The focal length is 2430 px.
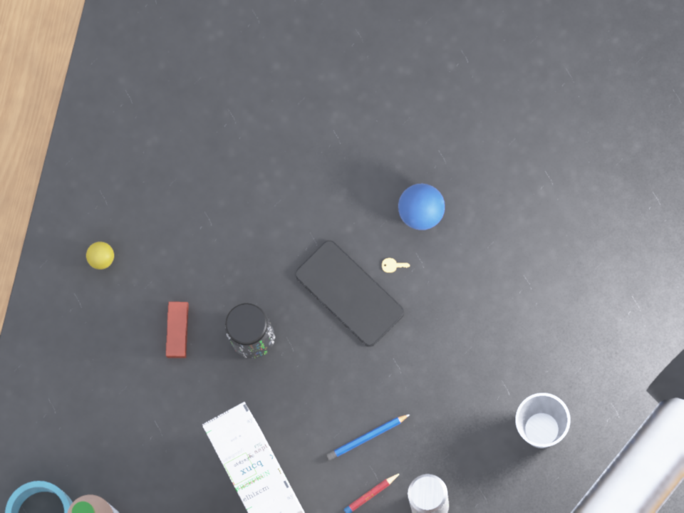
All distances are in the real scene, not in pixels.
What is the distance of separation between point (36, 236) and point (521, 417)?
29.85 inches

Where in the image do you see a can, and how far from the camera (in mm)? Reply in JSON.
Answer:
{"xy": [428, 495], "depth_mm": 3291}

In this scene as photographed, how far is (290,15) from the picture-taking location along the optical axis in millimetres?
3603

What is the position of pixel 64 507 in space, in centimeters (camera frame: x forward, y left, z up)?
(340.5, 38.9, -35.2)

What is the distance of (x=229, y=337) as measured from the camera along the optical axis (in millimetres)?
3409

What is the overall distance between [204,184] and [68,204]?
7.94 inches

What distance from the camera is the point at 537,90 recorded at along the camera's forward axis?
355.3 cm

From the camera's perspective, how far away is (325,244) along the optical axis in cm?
351.0

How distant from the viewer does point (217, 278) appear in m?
3.517

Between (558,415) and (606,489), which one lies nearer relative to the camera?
(606,489)

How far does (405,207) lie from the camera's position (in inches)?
136.39

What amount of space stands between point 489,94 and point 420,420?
0.493 meters

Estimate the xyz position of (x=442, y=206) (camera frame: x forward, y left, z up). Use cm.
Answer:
(347.4, -14.4, 7.1)

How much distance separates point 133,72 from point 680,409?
102.5 centimetres

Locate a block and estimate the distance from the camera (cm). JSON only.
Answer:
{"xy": [177, 330], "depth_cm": 348.7}

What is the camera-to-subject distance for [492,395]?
345.3cm

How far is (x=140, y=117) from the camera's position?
11.745 ft

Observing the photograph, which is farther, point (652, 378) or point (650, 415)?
point (652, 378)
